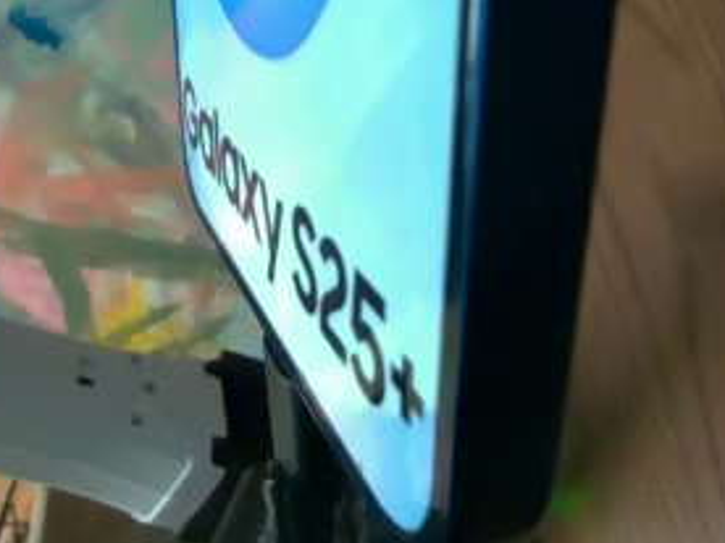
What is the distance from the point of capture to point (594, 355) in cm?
43.0

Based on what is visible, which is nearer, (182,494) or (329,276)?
(329,276)

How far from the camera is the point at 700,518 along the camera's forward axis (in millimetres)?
360

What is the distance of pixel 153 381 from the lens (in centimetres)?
38.1

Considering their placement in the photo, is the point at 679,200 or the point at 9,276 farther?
the point at 9,276

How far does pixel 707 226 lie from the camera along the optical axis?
388 millimetres

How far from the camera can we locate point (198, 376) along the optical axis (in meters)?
0.398

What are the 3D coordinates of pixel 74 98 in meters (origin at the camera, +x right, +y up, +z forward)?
(-0.326, 0.196, 0.932)

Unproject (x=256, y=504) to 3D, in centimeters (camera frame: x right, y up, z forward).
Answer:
(-1.0, -2.2, 8.2)

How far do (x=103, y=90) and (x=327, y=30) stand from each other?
36.84 inches

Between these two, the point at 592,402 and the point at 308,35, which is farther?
the point at 592,402

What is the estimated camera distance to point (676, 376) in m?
0.385

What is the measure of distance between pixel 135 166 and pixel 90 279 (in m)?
0.226

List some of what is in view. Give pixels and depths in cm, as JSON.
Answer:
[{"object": "phone", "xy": [327, 59], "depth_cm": 5.9}]

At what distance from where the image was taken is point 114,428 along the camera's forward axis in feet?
1.180

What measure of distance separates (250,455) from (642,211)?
219 millimetres

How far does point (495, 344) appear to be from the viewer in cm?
4.7
